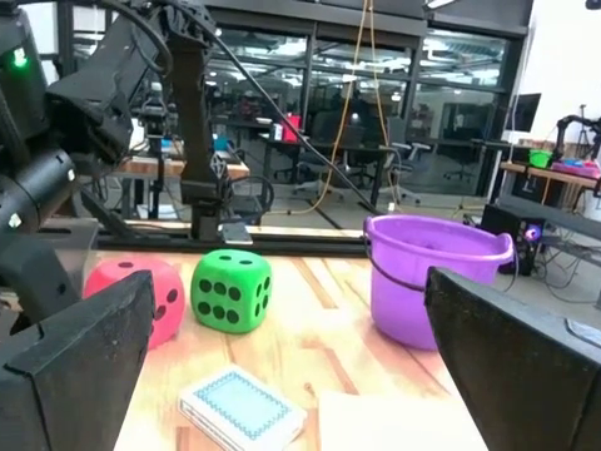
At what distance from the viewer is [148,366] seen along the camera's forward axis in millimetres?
399

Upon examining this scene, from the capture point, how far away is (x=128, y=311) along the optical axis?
0.276ft

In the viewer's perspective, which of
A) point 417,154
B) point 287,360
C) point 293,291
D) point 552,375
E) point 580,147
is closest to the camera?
point 552,375

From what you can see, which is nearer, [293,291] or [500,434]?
[500,434]

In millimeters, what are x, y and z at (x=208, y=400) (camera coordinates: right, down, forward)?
(-79, 149, 342)

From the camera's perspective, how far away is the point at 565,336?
0.073m

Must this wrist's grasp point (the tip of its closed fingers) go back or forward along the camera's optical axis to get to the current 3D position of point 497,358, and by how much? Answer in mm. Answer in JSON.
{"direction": "back", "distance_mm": 26}

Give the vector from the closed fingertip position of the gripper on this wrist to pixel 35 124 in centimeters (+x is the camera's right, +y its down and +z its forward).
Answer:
(-16.1, -7.9, 12.2)

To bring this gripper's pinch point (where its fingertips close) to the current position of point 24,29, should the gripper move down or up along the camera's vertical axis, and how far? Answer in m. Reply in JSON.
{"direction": "up", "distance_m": 0.128}

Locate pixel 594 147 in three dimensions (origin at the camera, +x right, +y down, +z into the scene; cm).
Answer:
(238.4, -64.0, 355.6)

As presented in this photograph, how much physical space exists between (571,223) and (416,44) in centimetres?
274.5

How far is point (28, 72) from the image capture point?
0.217 metres

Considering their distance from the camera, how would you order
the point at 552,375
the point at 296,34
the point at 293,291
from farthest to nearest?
the point at 296,34 → the point at 293,291 → the point at 552,375

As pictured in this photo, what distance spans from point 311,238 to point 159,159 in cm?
94.5

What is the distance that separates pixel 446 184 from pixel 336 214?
6.215 ft

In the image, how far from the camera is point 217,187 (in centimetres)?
68.2

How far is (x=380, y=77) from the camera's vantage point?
4.822 metres

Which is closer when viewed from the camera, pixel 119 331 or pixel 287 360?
pixel 119 331

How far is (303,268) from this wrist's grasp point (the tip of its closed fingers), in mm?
607

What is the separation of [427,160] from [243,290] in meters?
5.153

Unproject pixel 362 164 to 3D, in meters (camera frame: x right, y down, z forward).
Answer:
(0.675, -0.678, 4.625)

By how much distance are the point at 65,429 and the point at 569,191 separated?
13.456 ft

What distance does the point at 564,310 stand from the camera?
9.289 ft

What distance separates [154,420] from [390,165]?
470.6 cm

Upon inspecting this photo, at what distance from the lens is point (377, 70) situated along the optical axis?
188.11 inches

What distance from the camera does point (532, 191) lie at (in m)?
3.618
